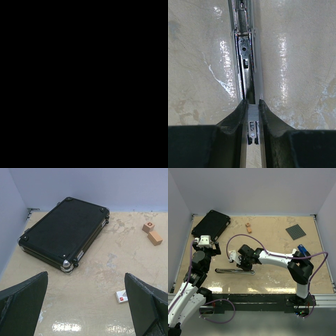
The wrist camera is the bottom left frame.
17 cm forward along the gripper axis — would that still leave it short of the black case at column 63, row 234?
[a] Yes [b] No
[a] Yes

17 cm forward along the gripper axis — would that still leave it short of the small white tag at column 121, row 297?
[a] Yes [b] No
[b] No

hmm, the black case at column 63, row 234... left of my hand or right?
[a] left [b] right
[a] left

